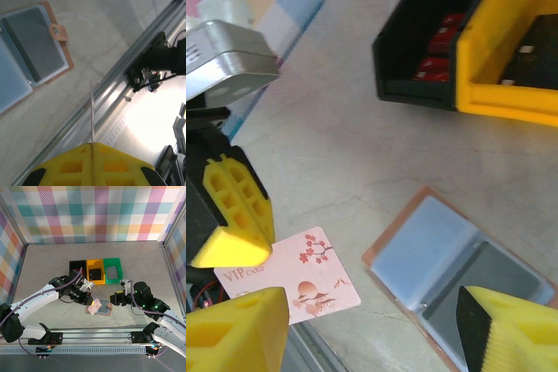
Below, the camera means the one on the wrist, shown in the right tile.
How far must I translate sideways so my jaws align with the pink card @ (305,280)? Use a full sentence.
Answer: The sideways correction needed to align the end effector with the pink card @ (305,280) is 3.9 centimetres to the left.
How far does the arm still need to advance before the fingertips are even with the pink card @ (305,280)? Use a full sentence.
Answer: The forward offset of the pink card @ (305,280) from the gripper's fingertips along the approach axis is 7.0 centimetres.
